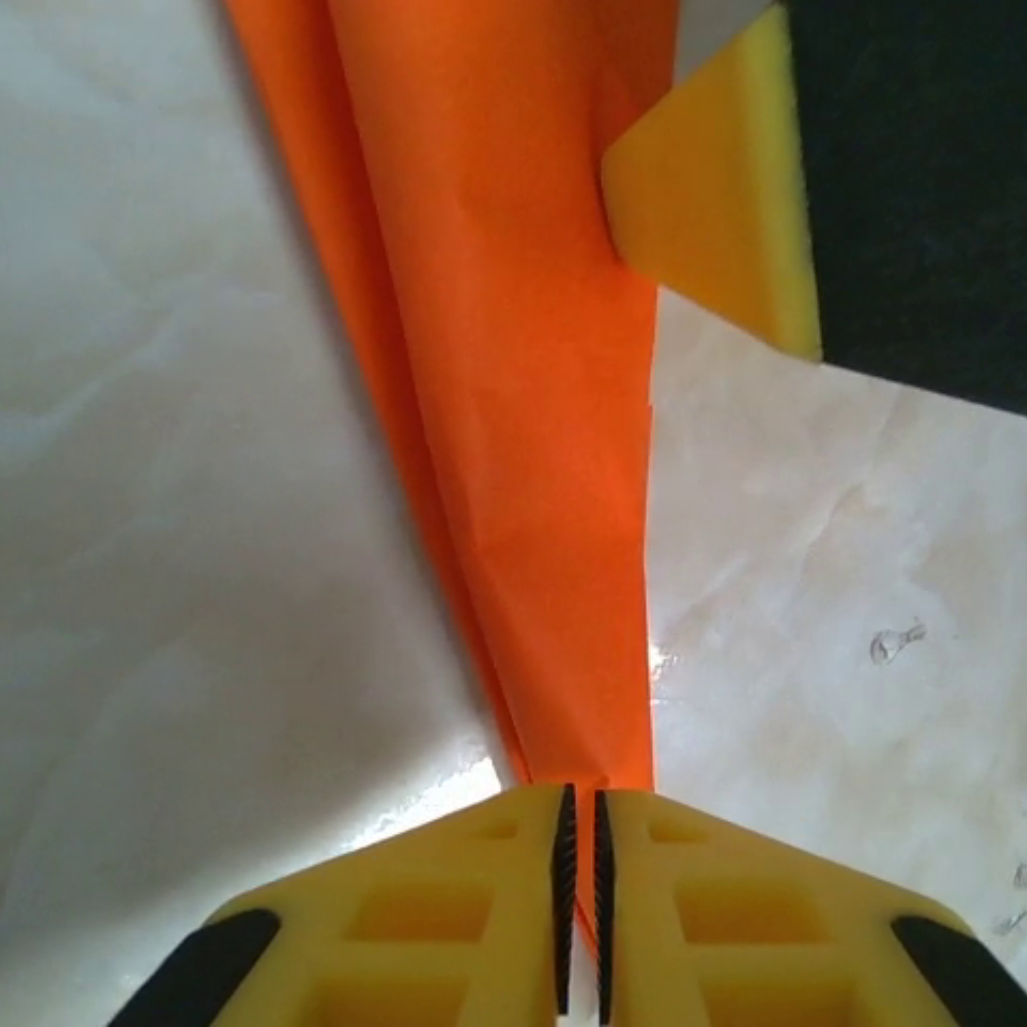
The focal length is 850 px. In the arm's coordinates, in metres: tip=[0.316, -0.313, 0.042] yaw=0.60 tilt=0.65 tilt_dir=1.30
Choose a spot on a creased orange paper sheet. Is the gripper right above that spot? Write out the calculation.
Creased orange paper sheet: pixel (446, 129)
Going straight down, the gripper lands at: (488, 756)
Offset right in the image ≈ -0.010 m
Offset up in the image ≈ 0.082 m
Image right, in the arm's axes = (cos(yaw), sin(yaw)) = (cos(0.60), sin(0.60)) = (0.825, 0.565)
Image up, in the arm's axes = (-sin(yaw), cos(yaw)) = (-0.565, 0.825)
Move = offset right × image right + offset up × image up = -0.010 × (0.825, 0.565) + 0.082 × (-0.565, 0.825) = (-0.055, 0.062) m
Target = tip + move = (0.316, -0.313) + (-0.055, 0.062) = (0.261, -0.251) m
Distance to move = √((-0.055)² + 0.062²) = 0.083 m
Lined up (within 0.02 m)? 0.083 ≥ 0.02, so no
